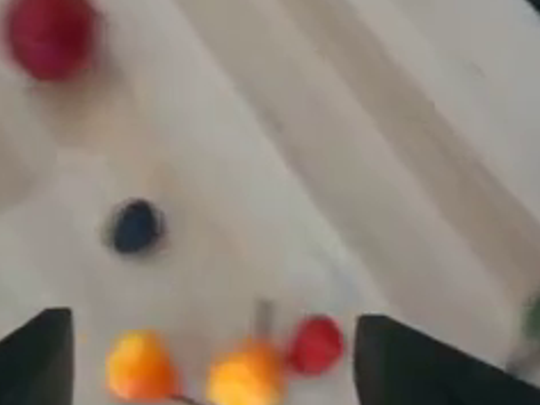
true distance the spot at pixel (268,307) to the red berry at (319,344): 3.2 centimeters
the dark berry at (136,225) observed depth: 32.8 centimeters
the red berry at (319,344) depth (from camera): 31.5 centimeters
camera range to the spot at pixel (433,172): 35.5 centimeters
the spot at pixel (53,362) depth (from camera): 8.5 centimeters
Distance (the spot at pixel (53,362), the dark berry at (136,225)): 24.5 centimeters
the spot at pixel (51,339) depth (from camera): 9.1 centimeters
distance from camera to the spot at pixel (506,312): 33.8 centimeters
